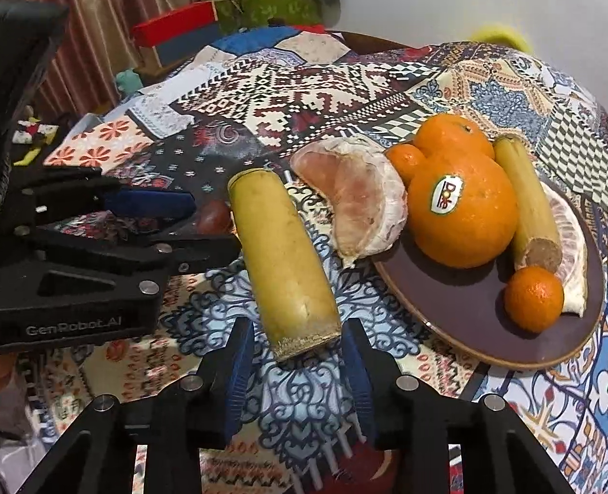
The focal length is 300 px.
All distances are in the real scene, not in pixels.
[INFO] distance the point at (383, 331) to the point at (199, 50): 110.1 cm
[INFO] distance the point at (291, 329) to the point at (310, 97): 21.0 cm
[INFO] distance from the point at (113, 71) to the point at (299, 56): 120.4 cm
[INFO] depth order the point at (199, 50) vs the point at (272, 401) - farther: The point at (199, 50)
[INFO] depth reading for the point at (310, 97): 24.4 cm
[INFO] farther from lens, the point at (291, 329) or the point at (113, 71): The point at (113, 71)
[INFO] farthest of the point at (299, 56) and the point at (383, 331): The point at (299, 56)
